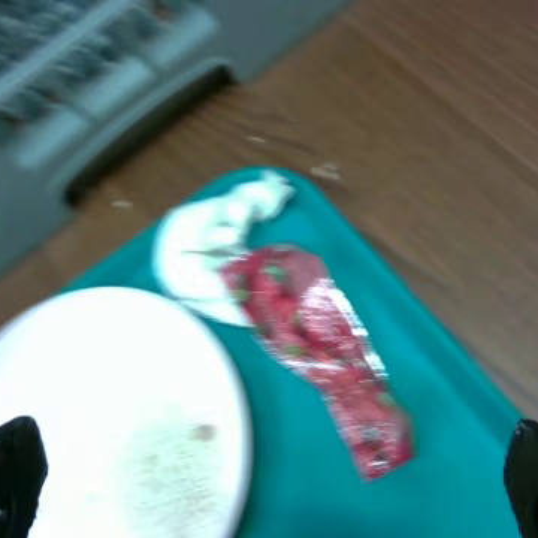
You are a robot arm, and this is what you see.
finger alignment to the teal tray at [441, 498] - 8.5cm to the right, 13.6cm down
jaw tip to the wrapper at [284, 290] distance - 17.4cm
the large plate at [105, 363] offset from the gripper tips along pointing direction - 17.2cm
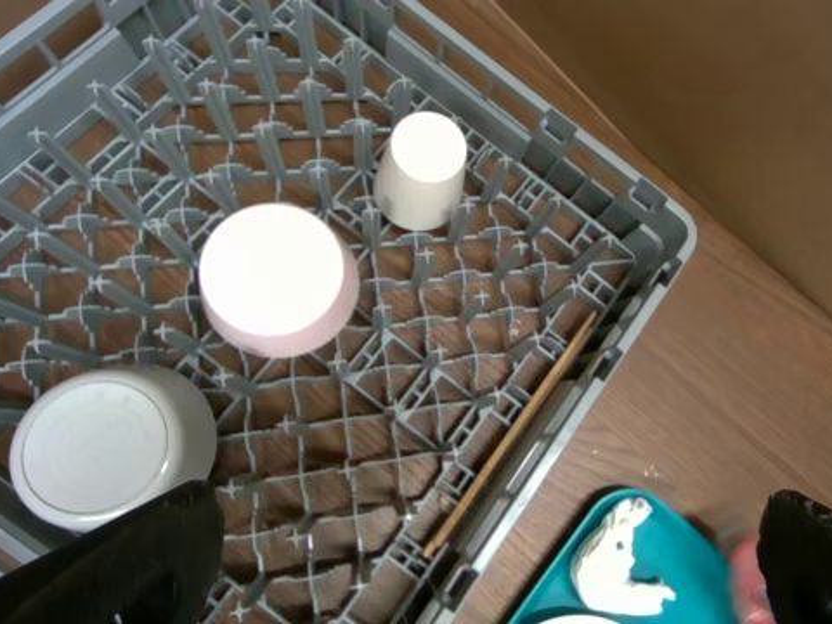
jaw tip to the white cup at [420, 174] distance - 35.4cm
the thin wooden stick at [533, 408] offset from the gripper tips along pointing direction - 33.0cm
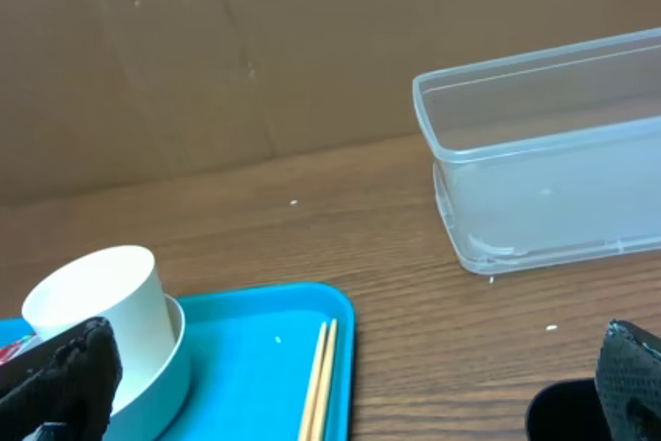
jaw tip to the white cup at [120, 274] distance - 27.2cm
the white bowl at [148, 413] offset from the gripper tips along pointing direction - 12.9cm
